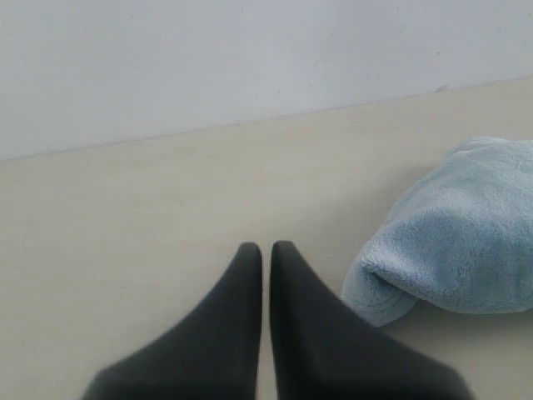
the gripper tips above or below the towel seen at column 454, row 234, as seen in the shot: Below
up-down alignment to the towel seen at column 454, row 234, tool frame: Down 5.7 cm
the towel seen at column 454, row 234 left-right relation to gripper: Right
